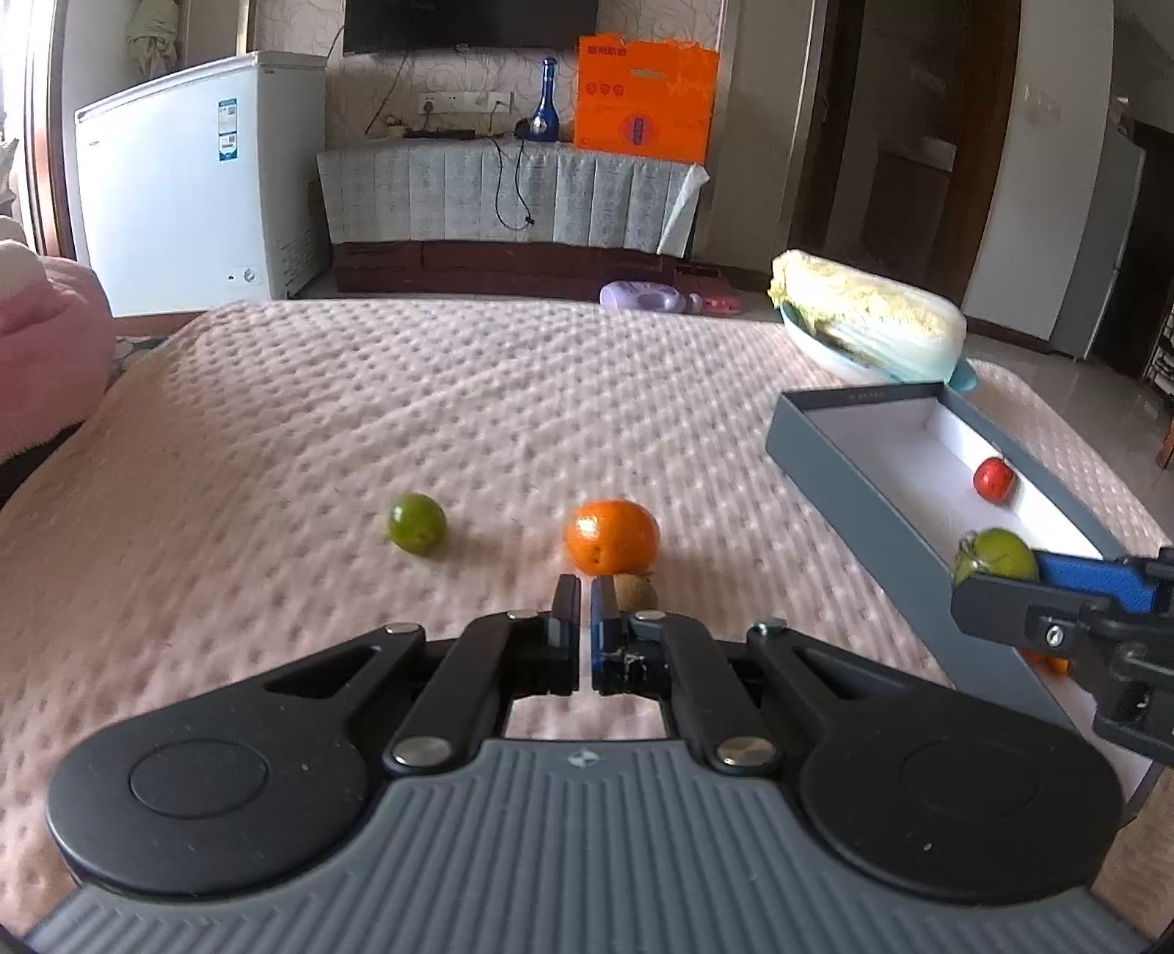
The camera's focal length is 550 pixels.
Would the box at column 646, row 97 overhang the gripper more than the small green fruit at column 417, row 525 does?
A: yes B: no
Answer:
A
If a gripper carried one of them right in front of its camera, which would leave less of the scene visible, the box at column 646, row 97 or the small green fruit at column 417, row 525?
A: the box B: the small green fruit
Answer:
A
